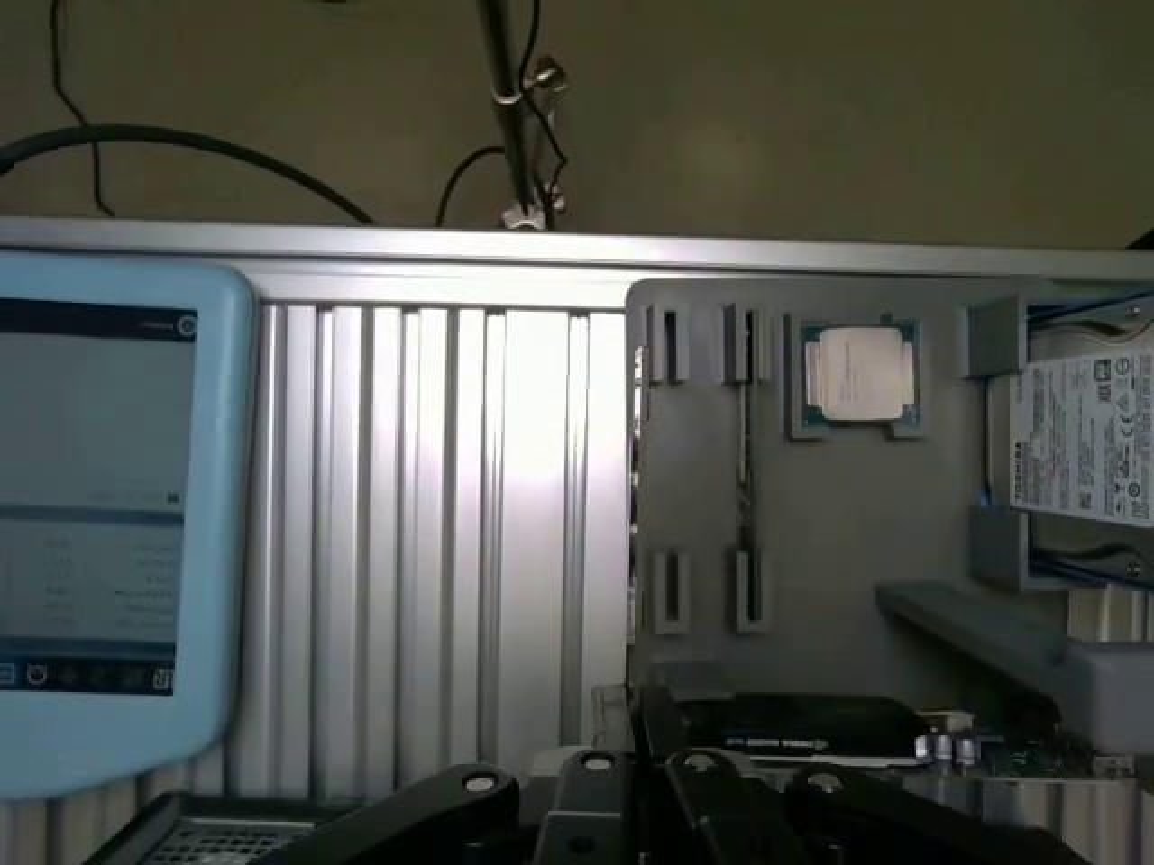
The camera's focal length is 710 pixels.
the square silver processor chip width:
0.049 metres
greater camera distance (the grey holder seen at <1095, 683>, the square silver processor chip):
the square silver processor chip
